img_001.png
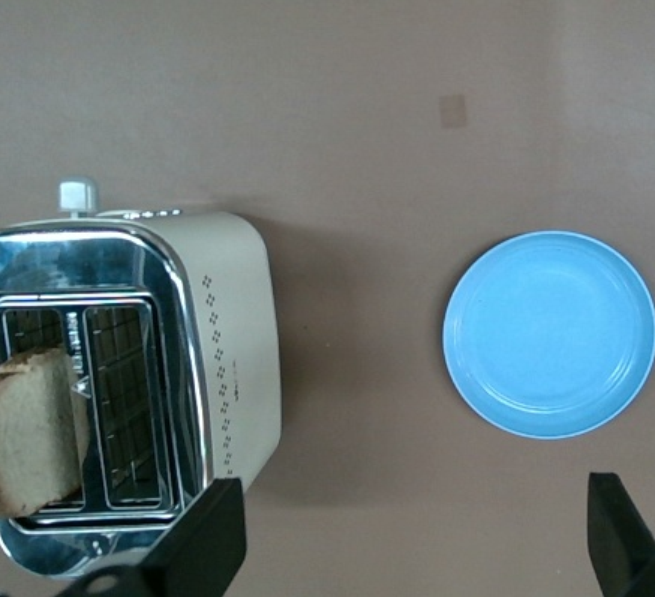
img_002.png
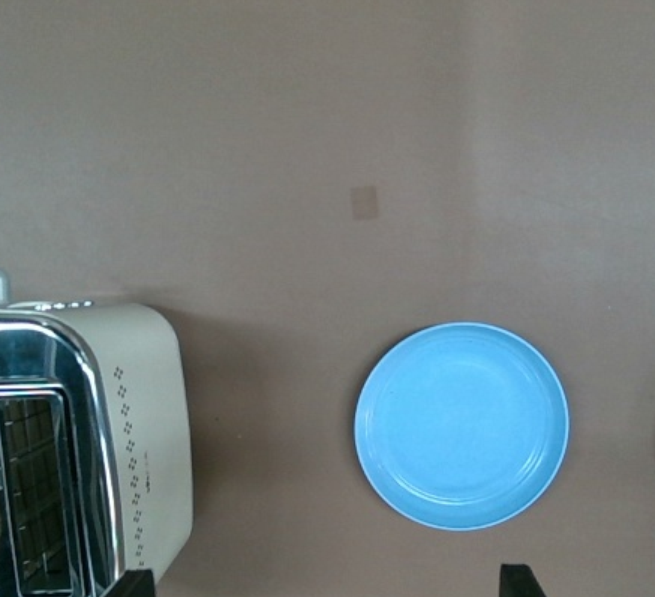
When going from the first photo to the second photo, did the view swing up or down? up
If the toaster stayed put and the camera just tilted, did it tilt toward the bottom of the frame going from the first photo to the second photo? no
